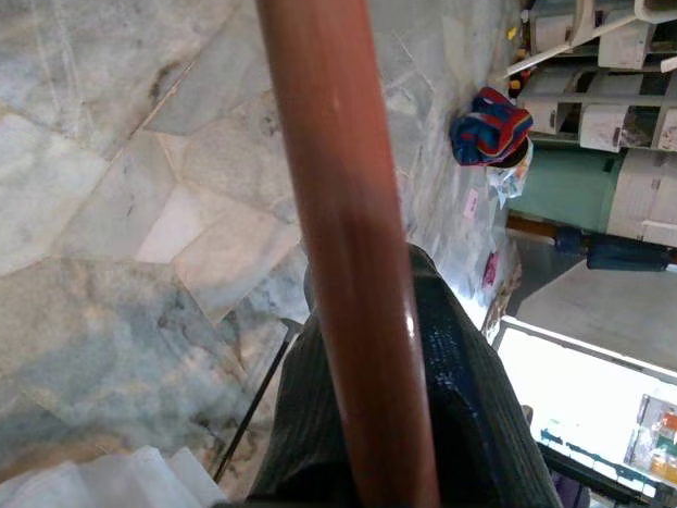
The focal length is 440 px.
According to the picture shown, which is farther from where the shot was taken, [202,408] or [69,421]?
[202,408]

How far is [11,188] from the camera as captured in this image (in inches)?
24.70

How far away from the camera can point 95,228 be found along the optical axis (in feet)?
2.39

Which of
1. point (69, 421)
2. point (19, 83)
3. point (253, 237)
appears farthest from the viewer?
point (253, 237)

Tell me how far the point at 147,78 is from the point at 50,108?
159mm

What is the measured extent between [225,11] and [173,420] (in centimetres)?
83.5

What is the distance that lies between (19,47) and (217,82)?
316 millimetres

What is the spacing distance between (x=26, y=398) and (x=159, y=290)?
10.41 inches

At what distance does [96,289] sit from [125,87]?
0.34m

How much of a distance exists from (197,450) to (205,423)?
0.07 meters

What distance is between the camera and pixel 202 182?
0.86 metres

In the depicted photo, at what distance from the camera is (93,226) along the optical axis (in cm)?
72.7

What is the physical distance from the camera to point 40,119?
63.3cm

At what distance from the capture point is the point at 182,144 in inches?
31.76

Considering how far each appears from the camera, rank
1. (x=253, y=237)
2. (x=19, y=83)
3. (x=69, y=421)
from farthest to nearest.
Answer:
(x=253, y=237) > (x=69, y=421) > (x=19, y=83)

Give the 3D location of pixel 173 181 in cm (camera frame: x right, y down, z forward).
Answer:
(-30.5, -13.4, 81.2)

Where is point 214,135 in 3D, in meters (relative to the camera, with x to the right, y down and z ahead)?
(-0.241, -0.230, 0.854)

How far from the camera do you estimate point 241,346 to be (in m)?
1.07

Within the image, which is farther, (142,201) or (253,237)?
(253,237)

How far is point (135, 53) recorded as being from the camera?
2.326 ft

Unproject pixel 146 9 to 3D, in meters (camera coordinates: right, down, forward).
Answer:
(-0.312, -0.396, 0.705)

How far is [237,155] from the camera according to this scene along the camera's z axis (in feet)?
2.97

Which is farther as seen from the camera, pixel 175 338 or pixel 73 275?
pixel 175 338
